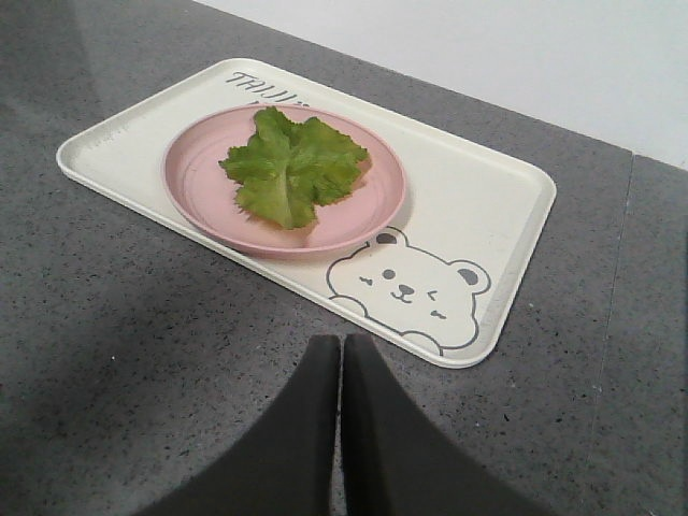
**Question:** If you measured straight from the round pink plate at (204, 184) to the cream tray at (483, 204) with a ruler, what would you get?
**Answer:** about 0.246 metres

**Question:** Judging from the image, how far is the point at (448, 163) from the vegetables at (294, 166)?
**Answer:** about 0.166 metres

**Question:** Which one is closer up, the cream tray at (483, 204) or the point at (103, 463)?
**Answer:** the point at (103, 463)

**Question:** What is the distance between the camera and the round pink plate at (204, 184)?
**Answer:** about 0.442 metres

**Question:** the vegetables at (294, 166) further than 0.89 metres from cam
**Answer:** no

**Question:** how far is the point at (350, 200) from the point at (301, 481) in real life
**Answer:** about 0.395 metres

**Question:** closer to camera: the point at (301, 481) or the point at (646, 66)?
**Answer:** the point at (301, 481)

**Question:** Camera distance of the point at (350, 200)?
**Answer:** about 0.455 metres

